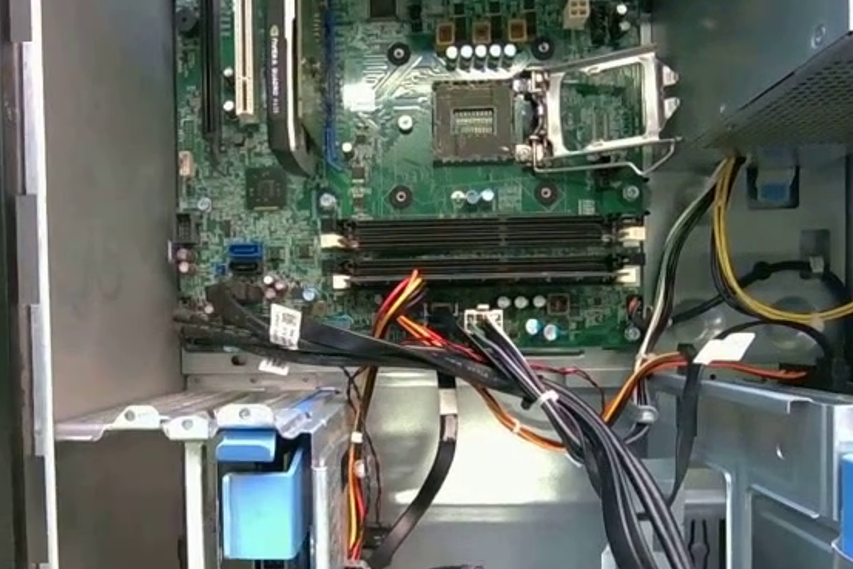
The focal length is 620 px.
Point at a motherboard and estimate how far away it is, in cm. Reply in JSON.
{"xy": [384, 122], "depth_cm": 31.9}
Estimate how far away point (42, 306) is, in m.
0.177
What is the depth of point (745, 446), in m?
0.216
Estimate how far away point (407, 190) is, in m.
0.319
